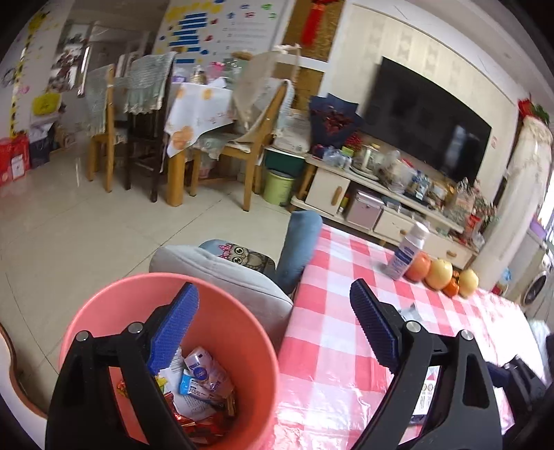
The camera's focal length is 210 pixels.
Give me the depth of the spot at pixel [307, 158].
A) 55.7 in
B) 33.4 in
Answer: A)
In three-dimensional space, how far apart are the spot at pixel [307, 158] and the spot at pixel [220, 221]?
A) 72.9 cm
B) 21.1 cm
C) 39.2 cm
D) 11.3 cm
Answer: A)
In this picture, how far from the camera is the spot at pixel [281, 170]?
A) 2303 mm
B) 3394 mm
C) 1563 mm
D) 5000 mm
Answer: C)
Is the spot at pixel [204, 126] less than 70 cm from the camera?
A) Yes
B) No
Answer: B)
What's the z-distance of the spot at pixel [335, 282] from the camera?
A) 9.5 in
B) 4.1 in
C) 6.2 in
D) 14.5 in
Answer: D)
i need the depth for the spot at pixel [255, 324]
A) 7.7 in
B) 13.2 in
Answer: A)
